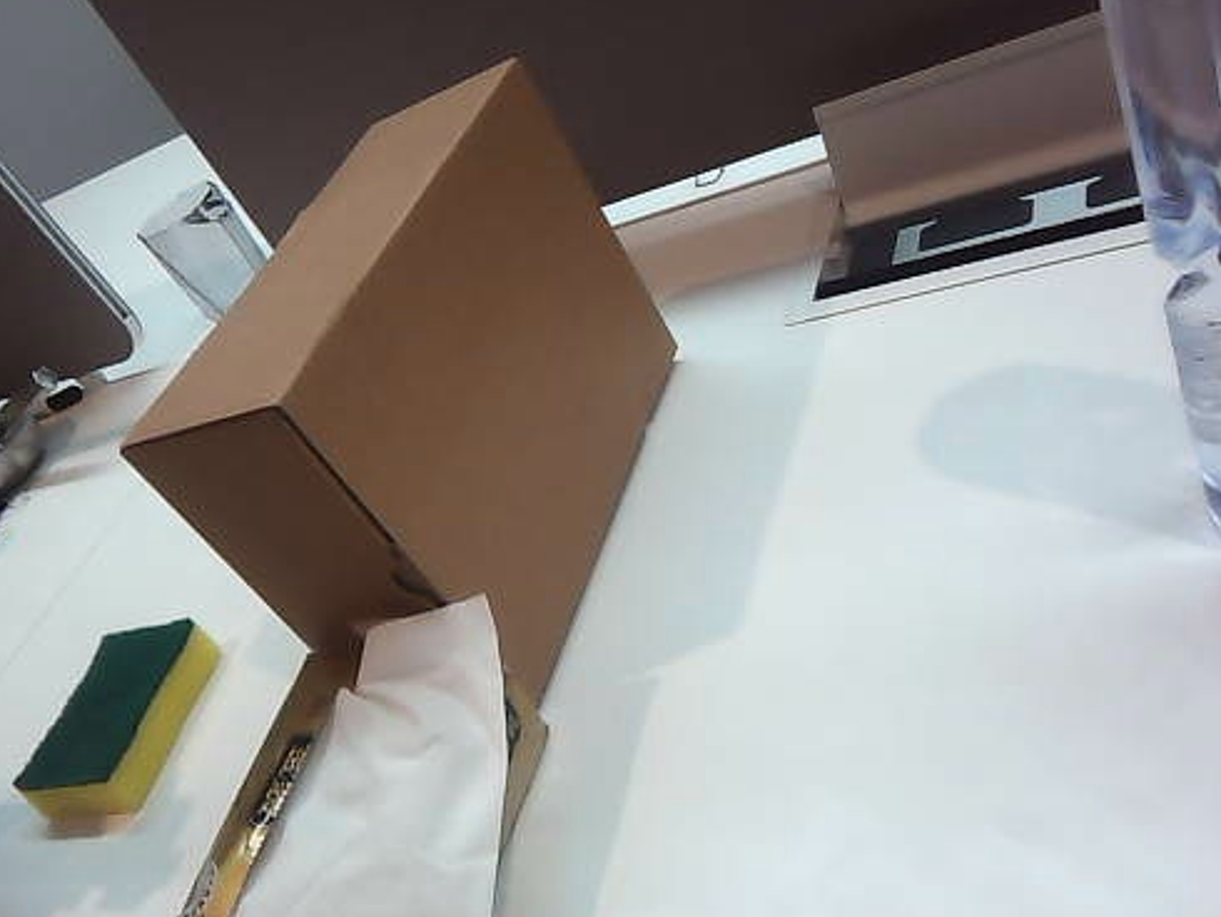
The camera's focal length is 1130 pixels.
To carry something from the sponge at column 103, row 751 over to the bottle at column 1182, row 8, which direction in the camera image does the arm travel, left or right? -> right
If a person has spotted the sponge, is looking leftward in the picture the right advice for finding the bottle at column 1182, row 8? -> no
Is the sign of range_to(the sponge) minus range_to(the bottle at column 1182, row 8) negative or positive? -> positive
